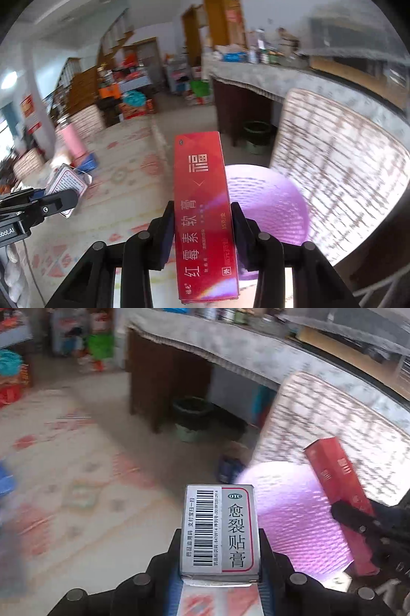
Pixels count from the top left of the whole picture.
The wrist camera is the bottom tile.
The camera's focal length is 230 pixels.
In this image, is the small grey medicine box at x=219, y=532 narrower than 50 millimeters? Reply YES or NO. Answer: YES
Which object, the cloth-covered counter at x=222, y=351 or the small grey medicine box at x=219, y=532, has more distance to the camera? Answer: cloth-covered counter
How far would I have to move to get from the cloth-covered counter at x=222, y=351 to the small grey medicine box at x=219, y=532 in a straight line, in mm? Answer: 1022
